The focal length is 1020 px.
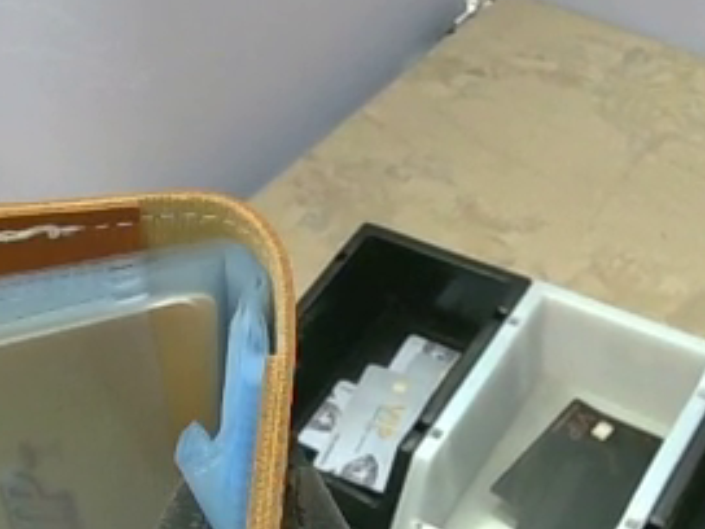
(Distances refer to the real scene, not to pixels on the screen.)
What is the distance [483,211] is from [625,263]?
114mm

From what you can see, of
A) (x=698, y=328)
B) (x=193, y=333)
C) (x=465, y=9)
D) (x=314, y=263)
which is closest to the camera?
(x=193, y=333)

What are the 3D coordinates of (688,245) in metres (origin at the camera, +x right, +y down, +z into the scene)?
(0.230, -0.012, 0.729)

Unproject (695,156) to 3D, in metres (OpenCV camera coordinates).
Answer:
(0.252, -0.077, 0.788)

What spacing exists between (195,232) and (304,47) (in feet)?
2.466

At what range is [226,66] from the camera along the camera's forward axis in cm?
80.9

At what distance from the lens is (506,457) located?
24.25 inches

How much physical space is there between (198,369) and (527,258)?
62.2 cm

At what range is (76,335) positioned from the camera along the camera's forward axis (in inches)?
5.31

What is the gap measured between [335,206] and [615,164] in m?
0.213

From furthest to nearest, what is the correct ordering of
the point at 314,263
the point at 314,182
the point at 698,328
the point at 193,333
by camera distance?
the point at 314,182, the point at 314,263, the point at 698,328, the point at 193,333

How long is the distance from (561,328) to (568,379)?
0.127ft

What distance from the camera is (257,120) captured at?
858 millimetres

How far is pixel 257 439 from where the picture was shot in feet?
0.352

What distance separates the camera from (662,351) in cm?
58.6

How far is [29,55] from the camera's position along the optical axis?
67.1 centimetres

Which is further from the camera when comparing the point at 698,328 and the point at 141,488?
the point at 698,328

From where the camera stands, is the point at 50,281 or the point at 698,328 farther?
the point at 698,328

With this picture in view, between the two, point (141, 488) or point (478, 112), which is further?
point (478, 112)

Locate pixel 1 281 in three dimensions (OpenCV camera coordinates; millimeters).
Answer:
(-48, 2, 137)

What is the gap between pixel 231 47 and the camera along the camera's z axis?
804 mm

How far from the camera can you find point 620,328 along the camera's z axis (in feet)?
1.959

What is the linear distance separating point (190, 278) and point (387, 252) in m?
0.540
